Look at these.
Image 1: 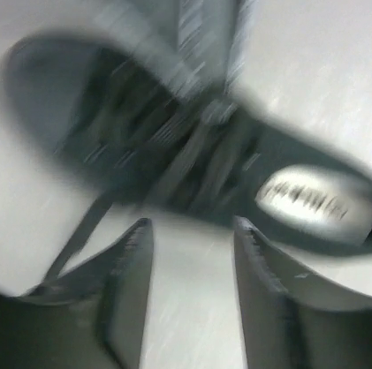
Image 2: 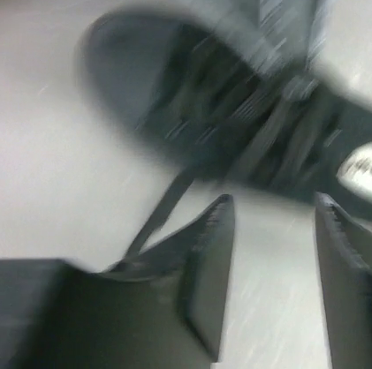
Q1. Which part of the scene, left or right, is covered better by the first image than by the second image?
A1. right

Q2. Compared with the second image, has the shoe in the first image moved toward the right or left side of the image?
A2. left

